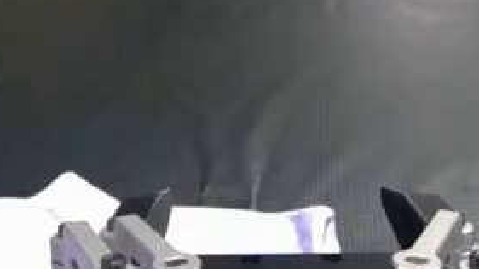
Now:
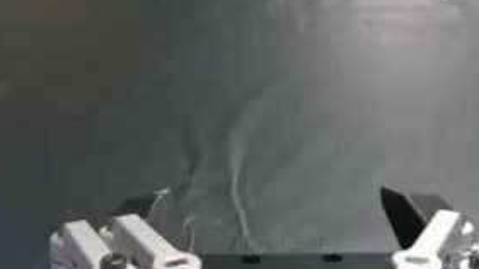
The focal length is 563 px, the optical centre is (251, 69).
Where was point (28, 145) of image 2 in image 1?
[18, 150]
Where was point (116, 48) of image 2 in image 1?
[120, 33]
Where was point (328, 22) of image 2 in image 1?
[361, 0]
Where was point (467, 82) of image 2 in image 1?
out of view
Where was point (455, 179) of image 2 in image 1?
out of view
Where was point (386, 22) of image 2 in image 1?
out of view
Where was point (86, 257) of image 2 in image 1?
on the gripper
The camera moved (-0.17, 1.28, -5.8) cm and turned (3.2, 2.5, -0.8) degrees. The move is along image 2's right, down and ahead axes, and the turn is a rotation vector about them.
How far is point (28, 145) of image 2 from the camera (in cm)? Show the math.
In image 1: (18, 150)
Lens distortion: small
Corrected for the turn = (18, 150) rotated by (-3.2, -2.5, 0.8) degrees = (-15, 181)
Disparity in x = -15 - 28 = -43 px
Pixels from centre = -15 - 251 = -266 px
Depth = (focal length * move right - pixels from centre * move ahead) / disparity = (563 * (-0.17) - (-266) * (-5.8)) / (-43) = (-95.71 - 1542.8) / (-43) = -1638.51 / (-43) = 38.1 cm
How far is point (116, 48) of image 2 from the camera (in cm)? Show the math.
In image 1: (120, 33)
Lens distortion: small
Corrected for the turn = (120, 33) rotated by (-3.2, -2.5, 0.8) degrees = (94, 62)
Disparity in x = 94 - 116 = -22 px
Pixels from centre = 94 - 251 = -157 px
Depth = (focal length * move right - pixels from centre * move ahead) / disparity = (563 * (-0.17) - (-157) * (-5.8)) / (-22) = (-95.71 - 910.6) / (-22) = -1006.31 / (-22) = 45.7 cm
